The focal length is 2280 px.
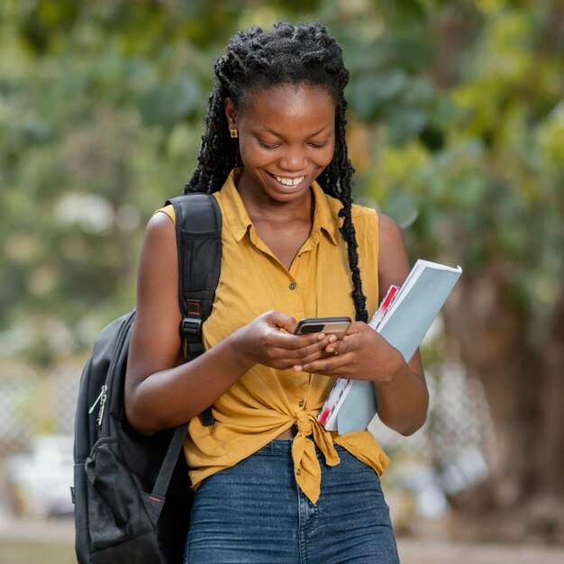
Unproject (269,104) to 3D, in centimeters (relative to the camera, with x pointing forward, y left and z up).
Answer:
(439, 2, 34)

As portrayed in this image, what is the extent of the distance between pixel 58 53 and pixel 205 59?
8.14ft

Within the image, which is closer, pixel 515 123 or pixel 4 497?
pixel 515 123

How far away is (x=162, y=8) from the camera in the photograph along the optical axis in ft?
40.0

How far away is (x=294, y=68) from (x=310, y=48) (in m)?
0.12

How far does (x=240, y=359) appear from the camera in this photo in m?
4.18

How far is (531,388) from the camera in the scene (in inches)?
758

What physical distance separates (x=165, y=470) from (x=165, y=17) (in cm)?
789

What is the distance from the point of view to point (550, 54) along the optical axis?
14.8m

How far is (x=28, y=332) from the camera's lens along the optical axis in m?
32.0

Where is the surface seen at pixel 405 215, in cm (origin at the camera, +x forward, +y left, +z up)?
(944, -51, 27)

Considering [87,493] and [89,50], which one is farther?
[89,50]

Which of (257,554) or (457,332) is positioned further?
(457,332)

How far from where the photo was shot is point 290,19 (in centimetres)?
1202

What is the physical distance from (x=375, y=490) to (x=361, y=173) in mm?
7404

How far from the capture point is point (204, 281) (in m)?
4.46

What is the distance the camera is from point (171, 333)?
177 inches

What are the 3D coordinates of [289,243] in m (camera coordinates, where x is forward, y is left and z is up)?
(4.66, -0.02, 0.08)

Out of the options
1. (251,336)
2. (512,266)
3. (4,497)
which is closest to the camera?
(251,336)

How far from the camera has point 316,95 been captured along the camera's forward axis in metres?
4.41

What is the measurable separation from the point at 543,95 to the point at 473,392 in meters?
8.05

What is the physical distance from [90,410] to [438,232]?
491 inches

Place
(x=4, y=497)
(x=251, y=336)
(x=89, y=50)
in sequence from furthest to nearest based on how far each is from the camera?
(x=4, y=497) → (x=89, y=50) → (x=251, y=336)
